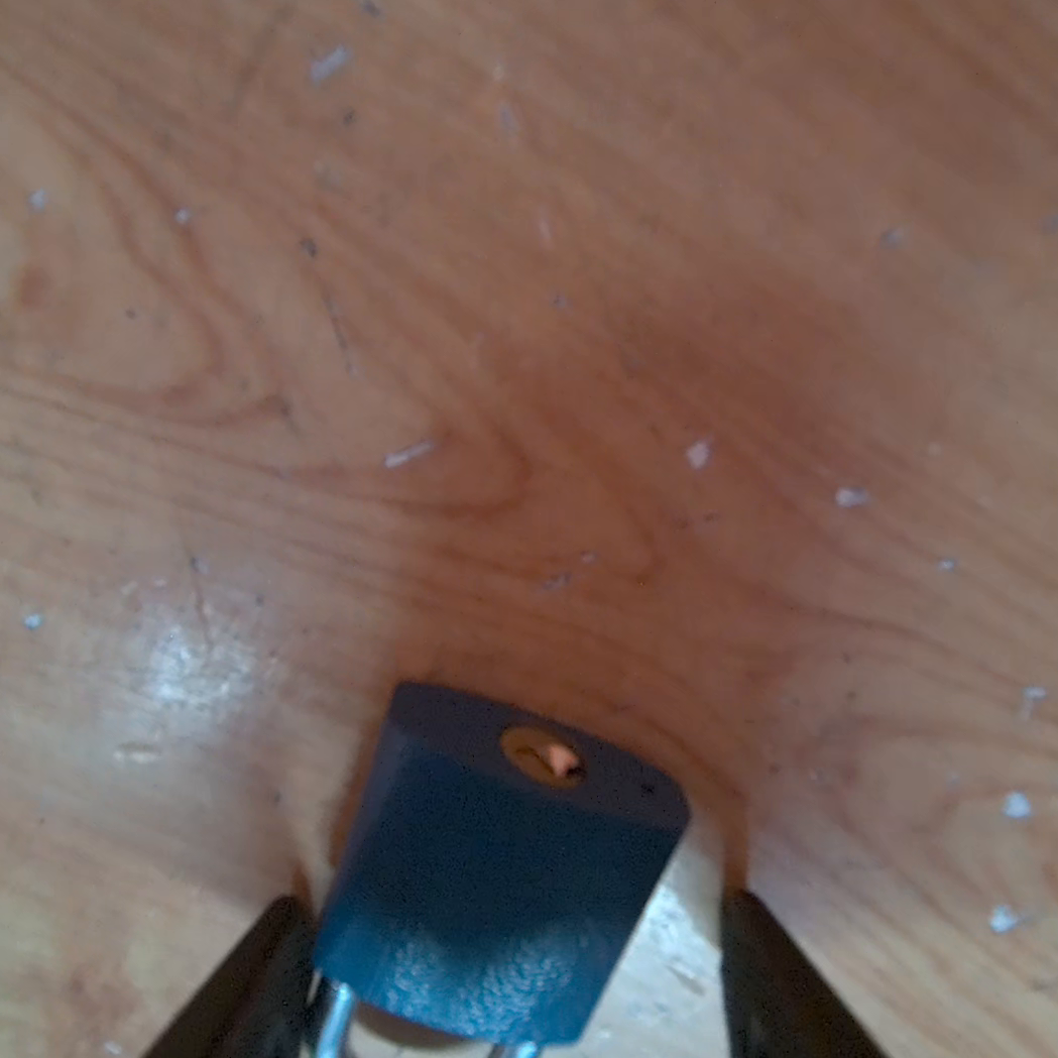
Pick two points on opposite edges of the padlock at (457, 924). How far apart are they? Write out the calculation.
Actual size: about 3.4 cm
Edges: (333, 883), (610, 976)
Size in pixels = sqrt((610 - 333)^2 + (976 - 883)^2) = 292 px
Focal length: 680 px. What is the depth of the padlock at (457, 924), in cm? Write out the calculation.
Distance = focal length * actual size / size in pixels = 680 * 3.4 / 292 = 7.9 cm
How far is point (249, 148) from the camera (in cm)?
7.0
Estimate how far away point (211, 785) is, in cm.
9.1
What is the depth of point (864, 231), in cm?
7.1
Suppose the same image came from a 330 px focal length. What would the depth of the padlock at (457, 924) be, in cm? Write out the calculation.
Distance = focal length * actual size / size in pixels = 330 * 3.4 / 292 = 3.8 cm
